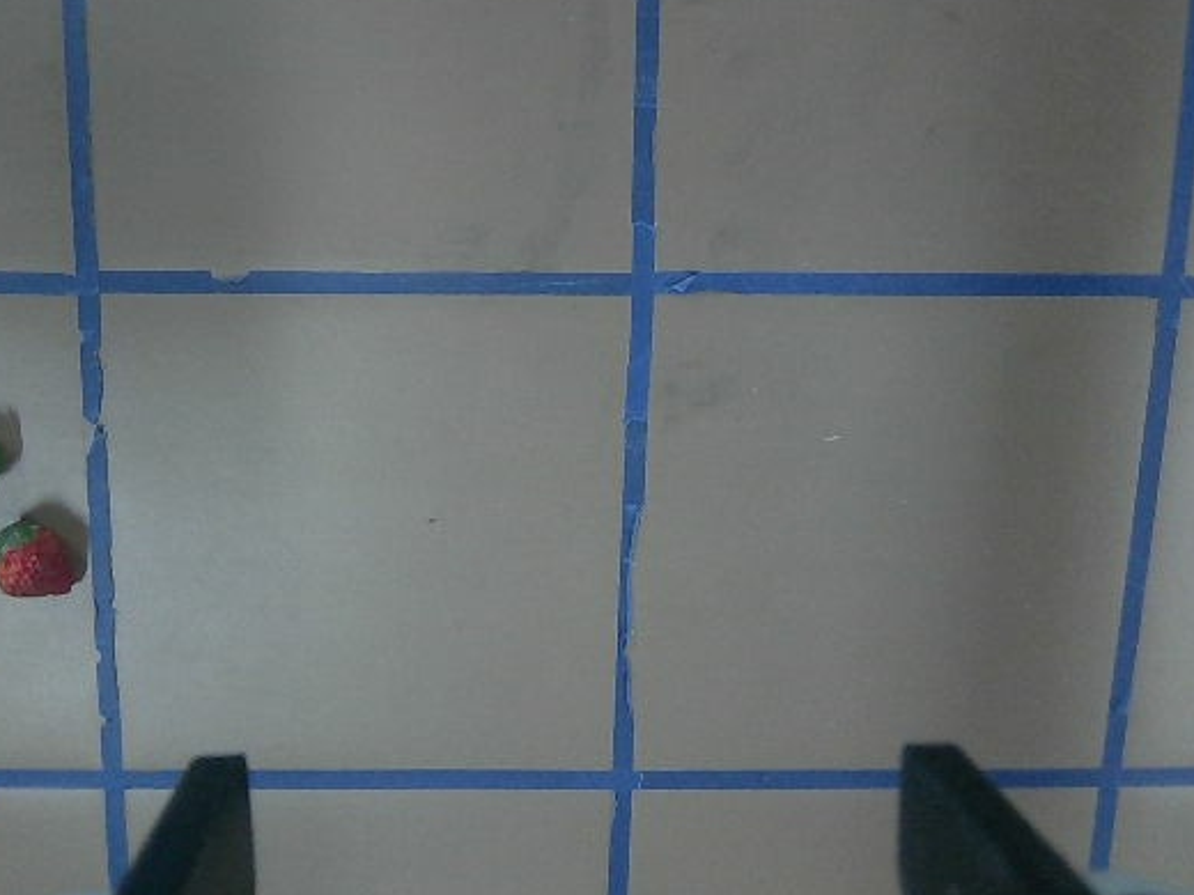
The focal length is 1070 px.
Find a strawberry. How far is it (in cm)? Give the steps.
Pixel: (28, 558)
Edges: (9, 525), (48, 596)
Size in pixels = sqrt((48 - 9)**2 + (596 - 525)**2) = 81 px
Physical size ~ 3.5 cm
Depth = focal length * physical size / size in pixels = 1070 * 3.5 / 81 = 46.2 cm
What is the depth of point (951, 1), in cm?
45.2
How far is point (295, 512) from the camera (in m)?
0.49
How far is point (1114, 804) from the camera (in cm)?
51.5
